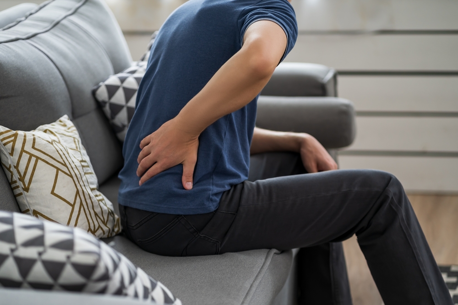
As the crow flies, the spot at pixel column 4, row 71 to the throw pillow at column 122, row 93 is forty-six centimetres.
The distance separating the spot at pixel column 217, row 34 and the spot at pixel column 91, row 224 is roughly fifty-three centimetres.
The distance between the camera and the throw pillow at column 122, row 93 comes out to one hundred eighty-four centimetres.
In this image, the depth of the spot at pixel column 91, row 224 is roughly one hundred forty-four centimetres.
Between the spot at pixel column 276, row 108 and the spot at pixel column 4, row 71, the one more in the foreground is the spot at pixel column 4, row 71.
Looking through the camera, the spot at pixel column 217, row 34 is about one hundred thirty-five centimetres away.
